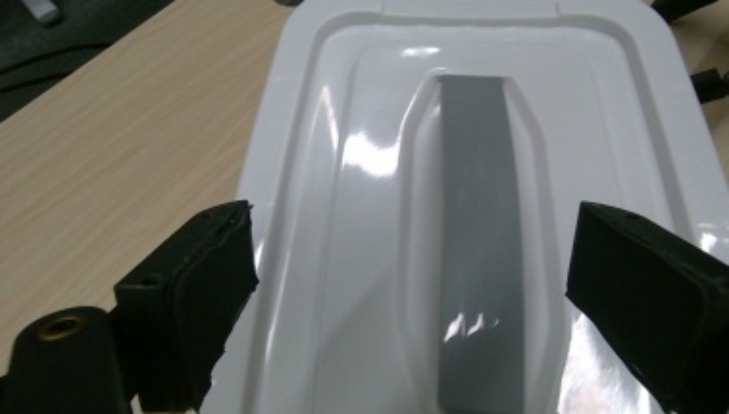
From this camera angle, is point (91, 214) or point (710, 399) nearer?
point (710, 399)

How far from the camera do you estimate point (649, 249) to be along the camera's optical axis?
7.3 cm

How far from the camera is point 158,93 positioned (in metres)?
0.35

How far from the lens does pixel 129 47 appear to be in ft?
1.25

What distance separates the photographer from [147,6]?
135.2 centimetres

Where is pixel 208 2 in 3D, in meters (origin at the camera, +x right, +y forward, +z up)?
(-0.149, 0.400, 0.195)

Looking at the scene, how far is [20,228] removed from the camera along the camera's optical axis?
309 millimetres

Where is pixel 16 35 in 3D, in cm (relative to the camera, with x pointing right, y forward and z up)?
(-110.0, 133.8, 54.2)

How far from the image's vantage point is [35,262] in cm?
29.6

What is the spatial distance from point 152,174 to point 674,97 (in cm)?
35.4

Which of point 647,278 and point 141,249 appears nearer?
point 647,278

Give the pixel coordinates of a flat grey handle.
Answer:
(476, 241)

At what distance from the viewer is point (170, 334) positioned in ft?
0.22

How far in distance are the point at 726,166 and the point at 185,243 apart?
1.180 ft

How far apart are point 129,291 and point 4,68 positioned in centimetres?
165.9

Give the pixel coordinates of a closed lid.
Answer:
(352, 166)

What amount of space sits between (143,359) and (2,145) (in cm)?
38.4

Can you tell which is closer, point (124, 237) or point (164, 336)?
point (164, 336)

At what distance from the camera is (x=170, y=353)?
0.07 metres
